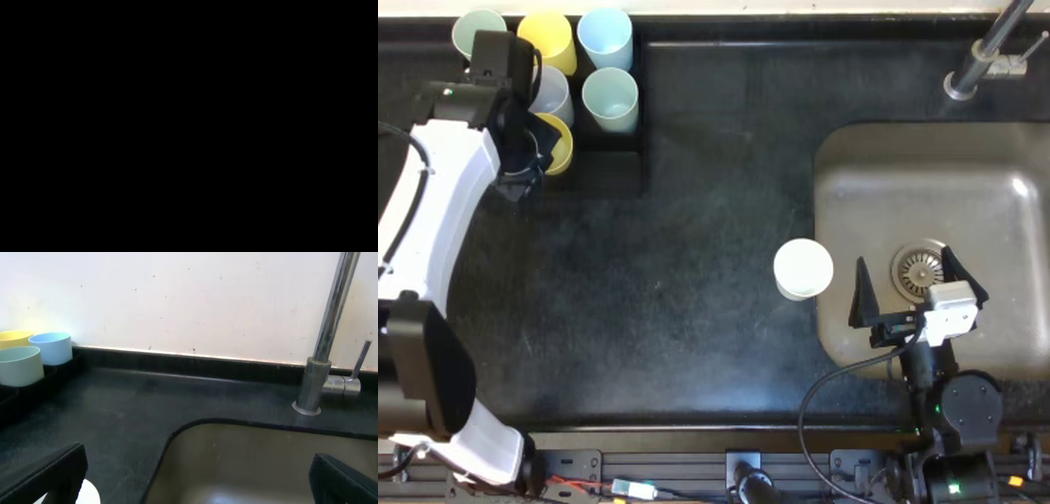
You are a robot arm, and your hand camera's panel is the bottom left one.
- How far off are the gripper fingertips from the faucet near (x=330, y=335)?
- 32.9 centimetres
